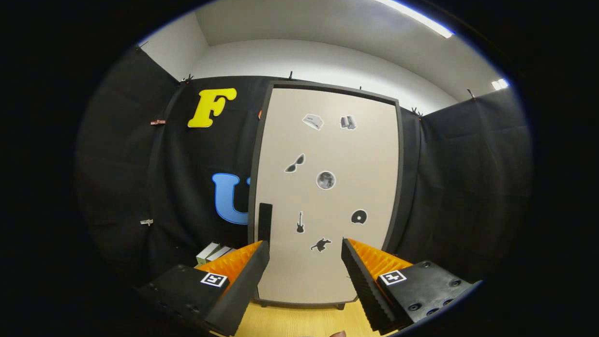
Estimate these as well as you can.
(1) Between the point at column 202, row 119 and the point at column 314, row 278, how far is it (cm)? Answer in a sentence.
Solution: The straight-line distance between the point at column 314, row 278 and the point at column 202, row 119 is 106.4 cm.
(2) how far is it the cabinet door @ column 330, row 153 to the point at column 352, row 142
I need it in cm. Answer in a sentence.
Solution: Going straight from the cabinet door @ column 330, row 153 to the point at column 352, row 142 covers 6.4 cm.
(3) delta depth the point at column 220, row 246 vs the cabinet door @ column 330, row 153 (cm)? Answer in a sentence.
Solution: Behind the cabinet door @ column 330, row 153, at a greater camera distance, sits the point at column 220, row 246, by 23.3 cm.
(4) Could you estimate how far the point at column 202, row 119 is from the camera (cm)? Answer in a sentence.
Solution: The point at column 202, row 119 has a depth from the camera of 81.0 cm.
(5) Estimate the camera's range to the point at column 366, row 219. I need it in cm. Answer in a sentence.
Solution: Along the camera's viewing axis, the point at column 366, row 219 is 34.5 cm out.
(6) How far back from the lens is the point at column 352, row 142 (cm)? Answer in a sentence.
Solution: The range from the camera to the point at column 352, row 142 is 36.1 cm.
